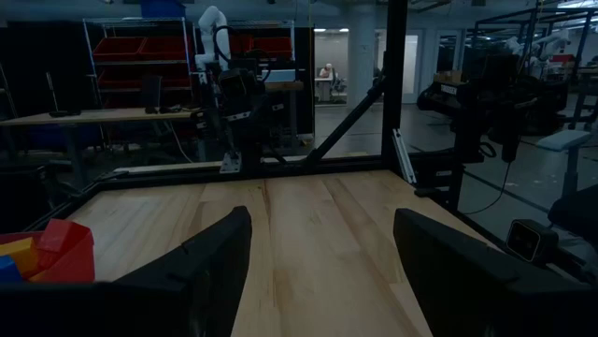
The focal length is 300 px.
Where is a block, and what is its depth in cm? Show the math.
Location: (20, 249)
Opposite edges: (15, 240), (24, 276)
Apparent span = √((24 - 15)² + (276 - 240)²) = 37 px
Real span ≈ 4.6 cm
Depth = focal length · real span / apparent span = 300 · 4.6 / 37 = 37.3 cm
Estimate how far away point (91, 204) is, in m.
0.64
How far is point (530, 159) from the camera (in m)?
3.38
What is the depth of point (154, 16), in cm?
380.6
